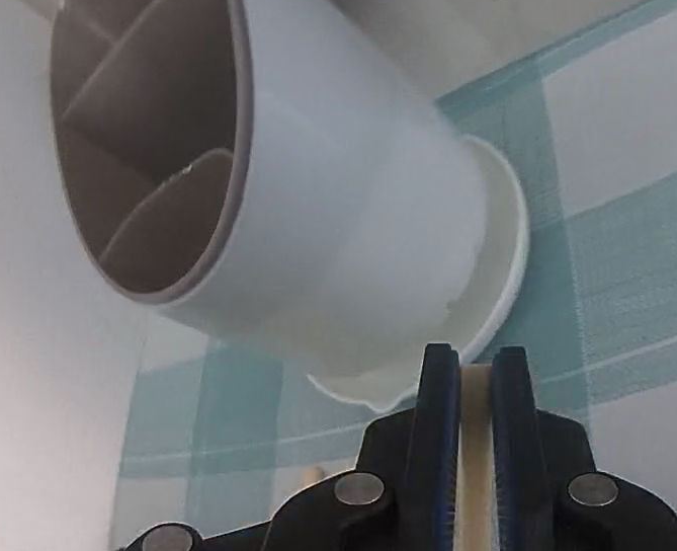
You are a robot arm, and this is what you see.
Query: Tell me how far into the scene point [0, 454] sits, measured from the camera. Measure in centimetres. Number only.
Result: 90.1
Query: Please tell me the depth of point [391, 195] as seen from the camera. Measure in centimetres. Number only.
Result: 16.9
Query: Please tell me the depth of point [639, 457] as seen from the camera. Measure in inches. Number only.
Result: 6.0
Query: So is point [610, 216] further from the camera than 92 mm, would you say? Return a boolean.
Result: True
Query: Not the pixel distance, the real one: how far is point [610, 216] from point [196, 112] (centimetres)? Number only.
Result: 14.1
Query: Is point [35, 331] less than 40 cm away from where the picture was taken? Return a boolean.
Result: False
